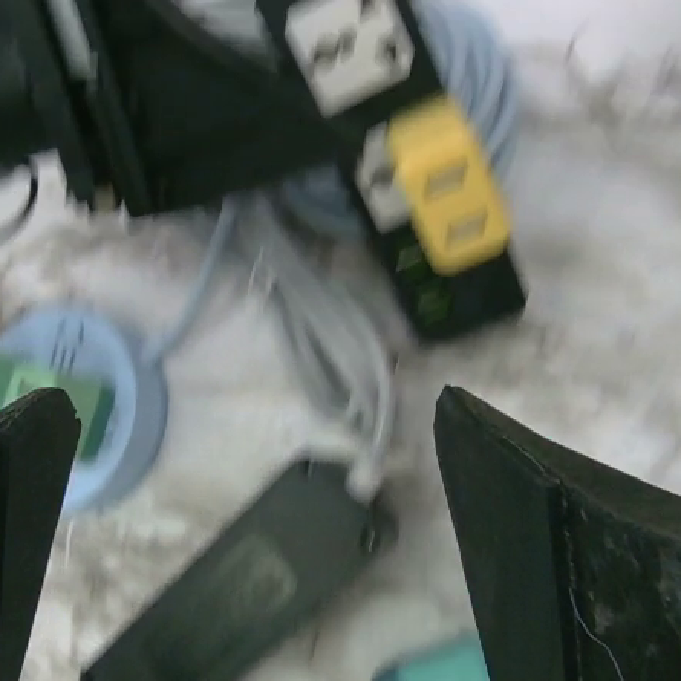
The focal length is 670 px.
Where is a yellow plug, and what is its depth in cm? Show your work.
Pixel: (444, 179)
Opposite edges: (407, 201), (488, 169)
Apparent span = √((488 − 407)² + (201 − 169)²) = 87 px
Real span ≈ 2.8 cm
Distance = focal length × real span / apparent span = 670 × 2.8 / 87 = 21.6 cm
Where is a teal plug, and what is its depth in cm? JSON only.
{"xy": [458, 651], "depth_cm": 26.4}
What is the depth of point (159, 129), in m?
0.219
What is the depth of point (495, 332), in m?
0.297
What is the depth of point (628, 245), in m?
0.285
